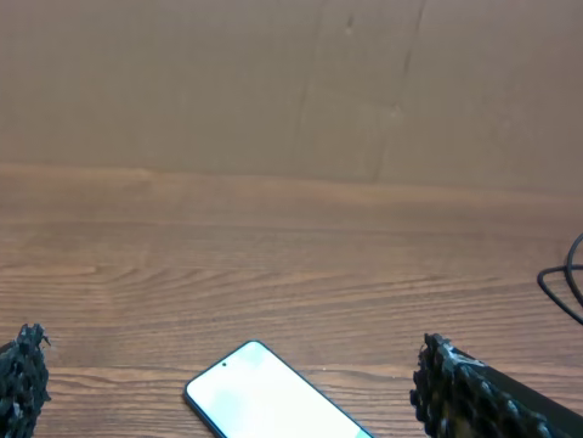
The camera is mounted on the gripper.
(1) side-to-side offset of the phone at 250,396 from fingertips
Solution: Right by 1.0 cm
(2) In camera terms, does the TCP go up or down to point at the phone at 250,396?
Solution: Down
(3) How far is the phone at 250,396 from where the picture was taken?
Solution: Roughly 27.4 cm
